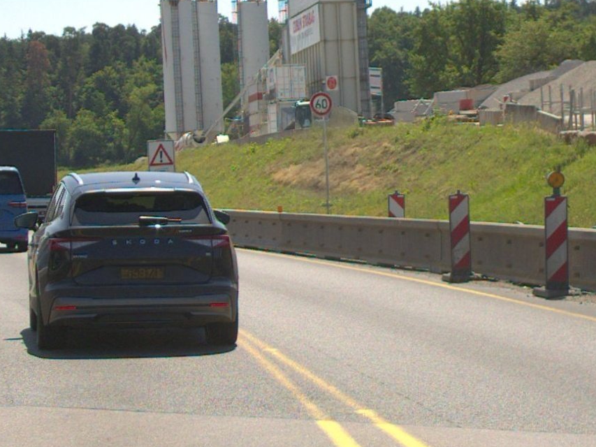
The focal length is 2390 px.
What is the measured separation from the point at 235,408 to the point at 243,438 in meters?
1.79

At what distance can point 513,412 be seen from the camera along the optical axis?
51.2 ft

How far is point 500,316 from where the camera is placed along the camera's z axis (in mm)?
25514

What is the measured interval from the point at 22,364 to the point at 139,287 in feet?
3.86

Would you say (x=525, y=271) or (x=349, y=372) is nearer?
(x=349, y=372)

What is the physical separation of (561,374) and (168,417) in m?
4.05

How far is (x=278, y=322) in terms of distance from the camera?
82.3 ft

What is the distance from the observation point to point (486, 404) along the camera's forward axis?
16116mm

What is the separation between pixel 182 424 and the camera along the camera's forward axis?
15.1m

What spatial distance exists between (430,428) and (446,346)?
6.61m

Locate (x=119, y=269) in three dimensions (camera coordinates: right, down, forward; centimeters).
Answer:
(-151, 38, 2024)

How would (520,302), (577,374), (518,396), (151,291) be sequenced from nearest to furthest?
1. (518,396)
2. (577,374)
3. (151,291)
4. (520,302)

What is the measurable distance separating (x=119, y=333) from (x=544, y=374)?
3954 mm

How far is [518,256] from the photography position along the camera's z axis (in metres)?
33.1

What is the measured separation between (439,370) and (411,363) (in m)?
0.67

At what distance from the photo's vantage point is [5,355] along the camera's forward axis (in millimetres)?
20908

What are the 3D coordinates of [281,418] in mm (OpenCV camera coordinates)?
(-103, 1240, 15361)

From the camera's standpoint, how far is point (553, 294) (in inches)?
1153

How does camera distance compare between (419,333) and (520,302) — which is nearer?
(419,333)

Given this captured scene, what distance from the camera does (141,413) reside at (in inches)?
625

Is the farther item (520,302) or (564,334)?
(520,302)

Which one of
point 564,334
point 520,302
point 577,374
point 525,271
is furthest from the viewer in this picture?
point 525,271

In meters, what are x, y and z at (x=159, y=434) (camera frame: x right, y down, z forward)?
(-0.85, 1.28, 14.66)
